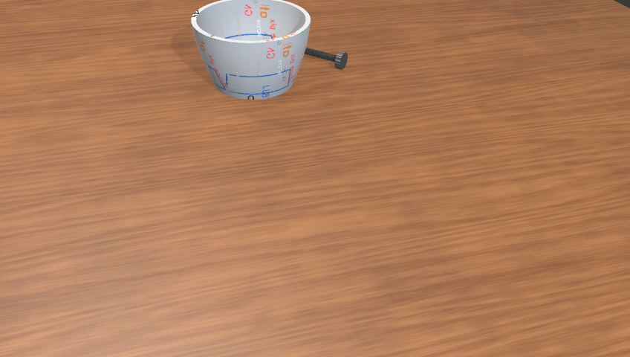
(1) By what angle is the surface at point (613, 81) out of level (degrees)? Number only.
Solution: 0
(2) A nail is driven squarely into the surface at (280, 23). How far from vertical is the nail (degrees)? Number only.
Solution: 78
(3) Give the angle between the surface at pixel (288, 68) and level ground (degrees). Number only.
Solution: 75
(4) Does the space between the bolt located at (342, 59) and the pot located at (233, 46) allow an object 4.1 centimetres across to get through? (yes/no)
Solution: no
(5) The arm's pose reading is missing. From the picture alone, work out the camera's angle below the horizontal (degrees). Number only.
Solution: 38
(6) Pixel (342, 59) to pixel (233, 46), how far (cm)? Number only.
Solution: 14.2
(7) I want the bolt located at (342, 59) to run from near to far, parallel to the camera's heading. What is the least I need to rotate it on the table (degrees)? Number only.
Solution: 62
